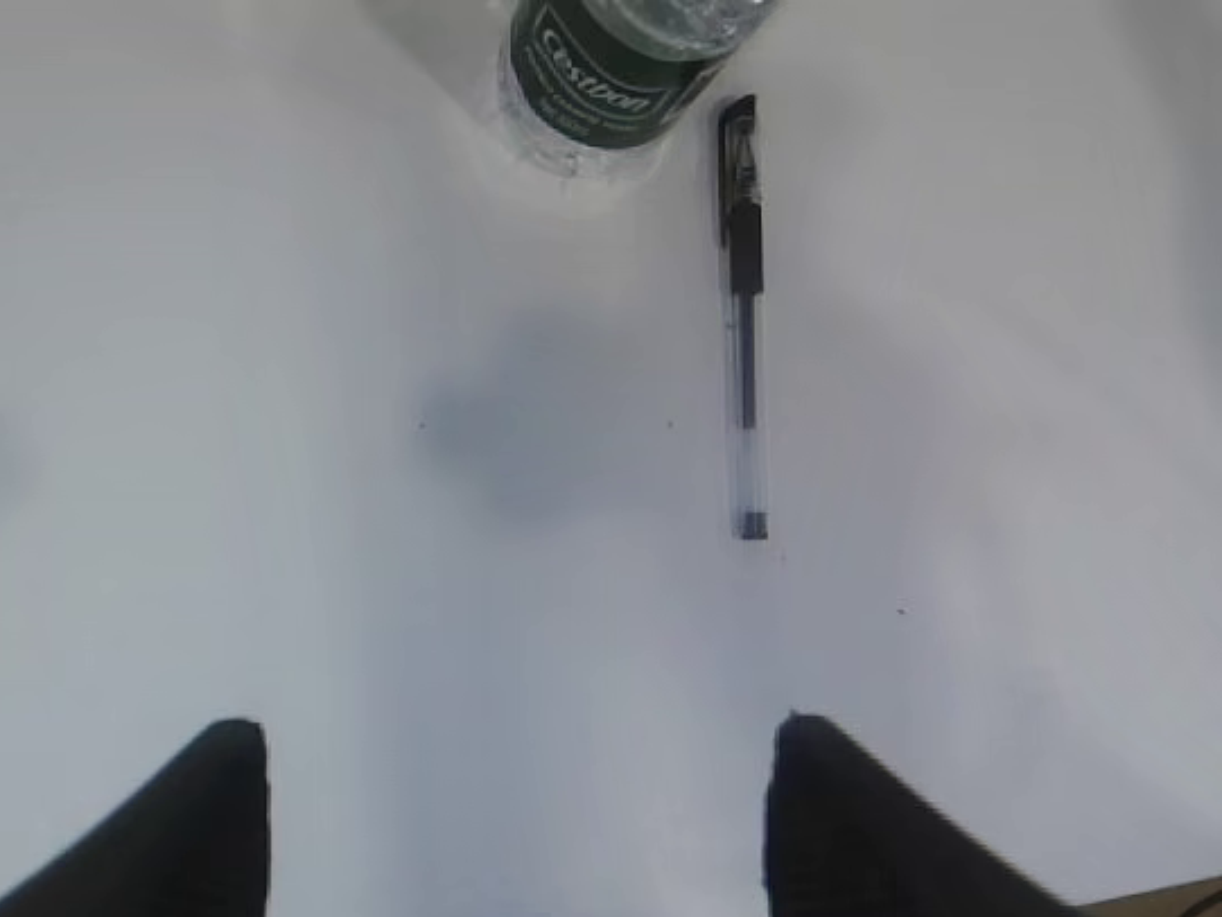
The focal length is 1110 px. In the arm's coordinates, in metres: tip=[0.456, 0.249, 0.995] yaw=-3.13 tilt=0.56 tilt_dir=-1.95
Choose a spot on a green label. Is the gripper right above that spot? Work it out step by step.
Green label: pixel (597, 91)
Going straight down, the gripper lands at: (336, 714)
Offset right in the picture ≈ 0.061 m
Offset up in the picture ≈ 0.173 m
Picture right, in the arm's axes = (cos(yaw), sin(yaw)) = (cos(-3.13), sin(-3.13)) = (-1.000, -0.012)
Picture up, in the arm's axes = (-sin(yaw), cos(yaw)) = (0.012, -1.000)
Move = offset right × picture right + offset up × picture up = 0.061 × (-1.000, -0.012) + 0.173 × (0.012, -1.000) = (-0.059, -0.174) m
New position = tip + move = (0.456, 0.249) + (-0.059, -0.174) = (0.397, 0.075) m
Length of the move = √((-0.059)² + (-0.174)²) = 0.184 m
Lined up (within 0.02 m)? 0.184 ≥ 0.02, so no
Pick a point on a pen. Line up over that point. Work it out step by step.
Pen: pixel (737, 118)
Going straight down, the gripper lands at: (336, 714)
Offset right in the picture ≈ 0.128 m
Offset up in the picture ≈ 0.201 m
Picture right, in the arm's axes = (cos(yaw), sin(yaw)) = (cos(-3.13), sin(-3.13)) = (-1.000, -0.012)
Picture up, in the arm's axes = (-sin(yaw), cos(yaw)) = (0.012, -1.000)
Move = offset right × picture right + offset up × picture up = 0.128 × (-1.000, -0.012) + 0.201 × (0.012, -1.000) = (-0.126, -0.203) m
New position = tip + move = (0.456, 0.249) + (-0.126, -0.203) = (0.330, 0.046) m
Length of the move = √((-0.126)² + (-0.203)²) = 0.239 m
Already lined up (within 0.02 m)? 0.239 ≥ 0.02, so no
